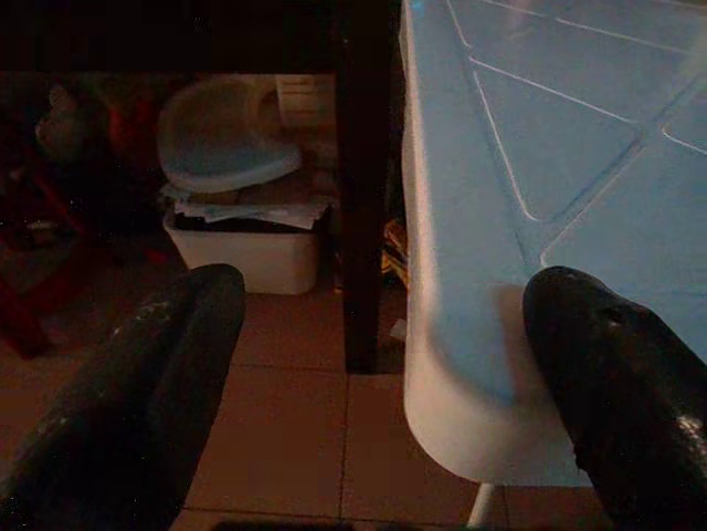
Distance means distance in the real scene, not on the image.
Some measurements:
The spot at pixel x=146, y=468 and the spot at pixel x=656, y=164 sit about 18.6 cm from each other.
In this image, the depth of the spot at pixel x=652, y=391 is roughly 6.2 cm.
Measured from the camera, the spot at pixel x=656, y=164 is 16.4 cm away.
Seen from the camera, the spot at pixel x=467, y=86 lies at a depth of 20.8 cm.
